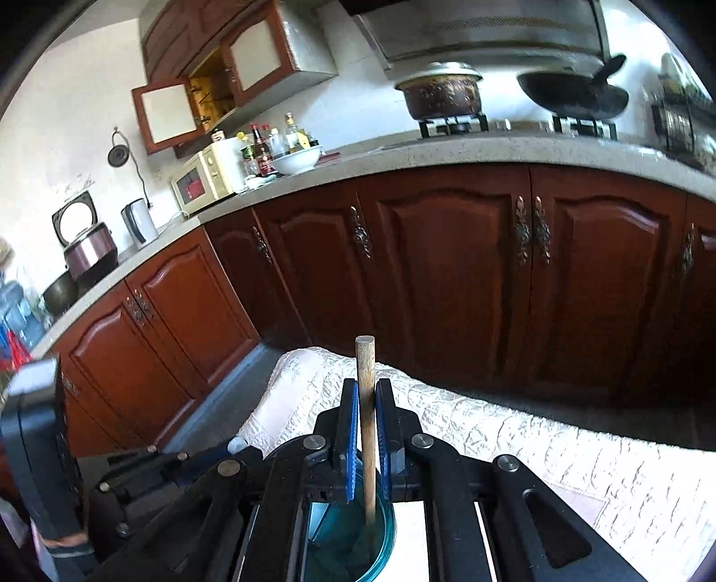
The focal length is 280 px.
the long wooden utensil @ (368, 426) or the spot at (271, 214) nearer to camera The long wooden utensil @ (368, 426).
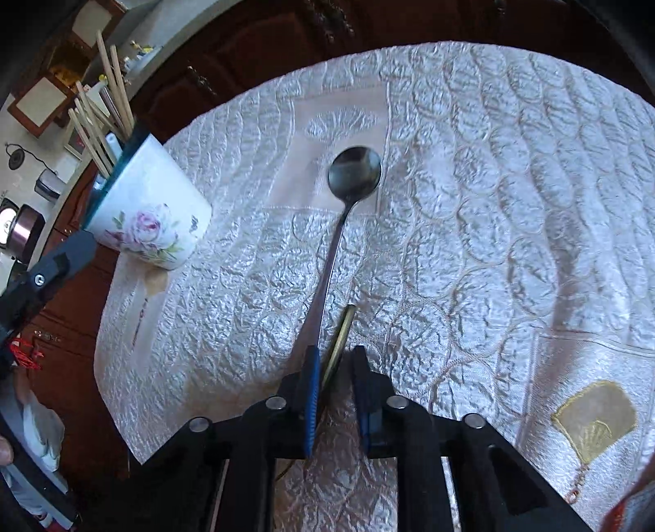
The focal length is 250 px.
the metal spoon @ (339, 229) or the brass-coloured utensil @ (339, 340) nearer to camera The brass-coloured utensil.
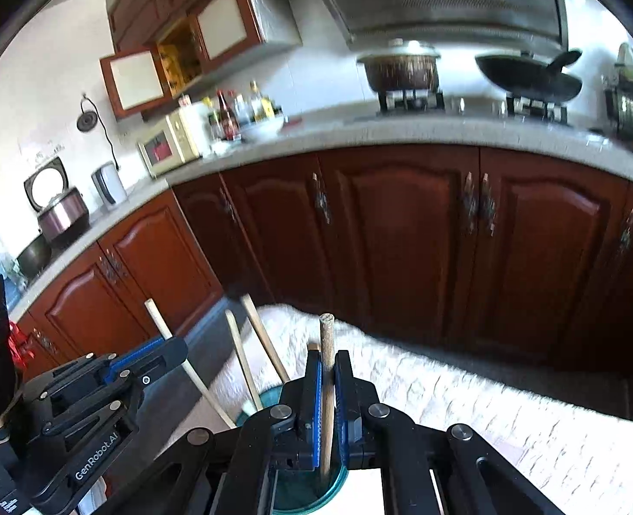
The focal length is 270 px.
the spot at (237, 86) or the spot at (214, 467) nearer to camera The spot at (214, 467).
